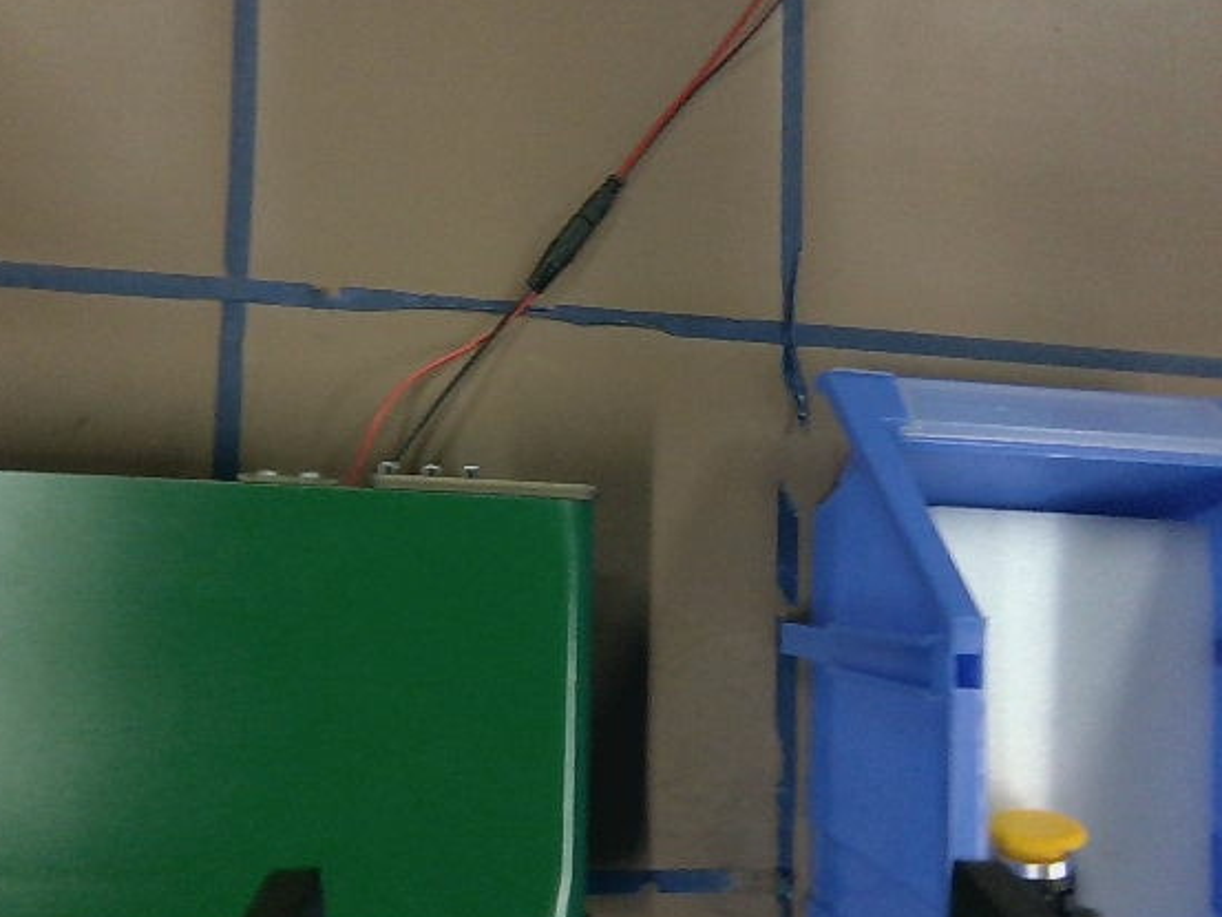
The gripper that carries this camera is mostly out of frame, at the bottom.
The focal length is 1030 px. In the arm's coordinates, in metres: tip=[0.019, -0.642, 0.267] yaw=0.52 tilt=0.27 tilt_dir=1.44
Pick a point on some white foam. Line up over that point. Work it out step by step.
White foam: pixel (1097, 602)
Going straight down, the gripper lands at: (498, 745)
Offset right in the image ≈ 0.262 m
Offset up in the image ≈ 0.046 m
Image right, in the arm's axes = (cos(yaw), sin(yaw)) = (cos(0.52), sin(0.52)) = (0.868, 0.497)
Image up, in the arm's axes = (-sin(yaw), cos(yaw)) = (-0.497, 0.868)
Move = offset right × image right + offset up × image up = 0.262 × (0.868, 0.497) + 0.046 × (-0.497, 0.868) = (0.205, 0.170) m
Goal = tip + move = (0.019, -0.642) + (0.205, 0.170) = (0.224, -0.472) m
Length of the move = √(0.205² + 0.170²) = 0.266 m
Lined up to begin with (within 0.02 m)? 0.266 ≥ 0.02, so no
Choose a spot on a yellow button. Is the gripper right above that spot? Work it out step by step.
Yellow button: pixel (1039, 838)
Going straight down, the gripper lands at: (498, 745)
Offset right in the image ≈ 0.215 m
Offset up in the image ≈ -0.047 m
Image right, in the arm's axes = (cos(yaw), sin(yaw)) = (cos(0.52), sin(0.52)) = (0.868, 0.497)
Image up, in the arm's axes = (-sin(yaw), cos(yaw)) = (-0.497, 0.868)
Move = offset right × image right + offset up × image up = 0.215 × (0.868, 0.497) + (-0.047) × (-0.497, 0.868) = (0.210, 0.066) m
Goal = tip + move = (0.019, -0.642) + (0.210, 0.066) = (0.229, -0.576) m
Length of the move = √(0.210² + 0.066²) = 0.220 m
Lined up (within 0.02 m)? 0.220 ≥ 0.02, so no
